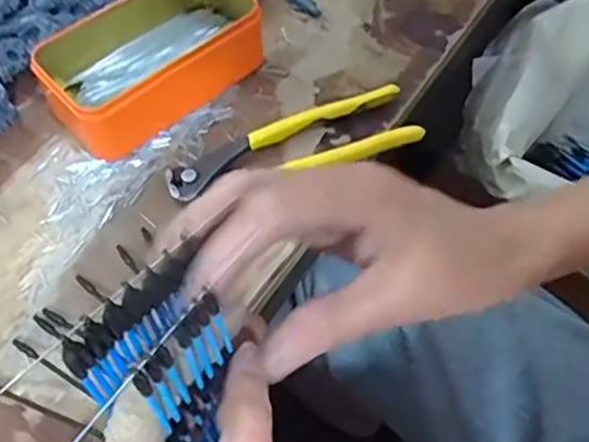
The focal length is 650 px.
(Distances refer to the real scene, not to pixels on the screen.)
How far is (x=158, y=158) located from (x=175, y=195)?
3.9cm

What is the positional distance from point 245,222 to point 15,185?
25.5cm

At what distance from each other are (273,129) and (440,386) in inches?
8.33

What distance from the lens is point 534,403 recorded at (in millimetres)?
436

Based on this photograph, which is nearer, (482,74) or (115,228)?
(115,228)

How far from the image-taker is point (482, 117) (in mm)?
510

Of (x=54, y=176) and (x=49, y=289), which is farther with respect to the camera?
(x=54, y=176)

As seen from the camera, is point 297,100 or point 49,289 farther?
point 297,100

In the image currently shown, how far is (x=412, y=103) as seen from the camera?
0.45 m

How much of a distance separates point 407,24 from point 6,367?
352mm

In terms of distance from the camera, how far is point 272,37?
47.9 centimetres

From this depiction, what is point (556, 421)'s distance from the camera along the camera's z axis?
43.8 centimetres

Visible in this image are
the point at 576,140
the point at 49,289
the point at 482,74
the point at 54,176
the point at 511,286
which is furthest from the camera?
the point at 576,140

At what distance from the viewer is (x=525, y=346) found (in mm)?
432

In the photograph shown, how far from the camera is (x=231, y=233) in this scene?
0.22 metres

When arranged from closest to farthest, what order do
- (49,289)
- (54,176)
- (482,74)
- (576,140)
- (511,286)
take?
(511,286) < (49,289) < (54,176) < (482,74) < (576,140)

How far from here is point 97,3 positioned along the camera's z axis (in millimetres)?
449

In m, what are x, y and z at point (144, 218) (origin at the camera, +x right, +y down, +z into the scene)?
(-0.094, -0.002, 0.412)

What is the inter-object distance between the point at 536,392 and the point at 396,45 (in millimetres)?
260

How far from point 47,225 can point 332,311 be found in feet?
0.79

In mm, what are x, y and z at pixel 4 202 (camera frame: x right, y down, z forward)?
(-182, -11, 414)

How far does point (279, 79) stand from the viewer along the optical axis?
463 millimetres

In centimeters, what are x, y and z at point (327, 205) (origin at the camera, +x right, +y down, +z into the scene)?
(1.2, -0.6, 24.1)
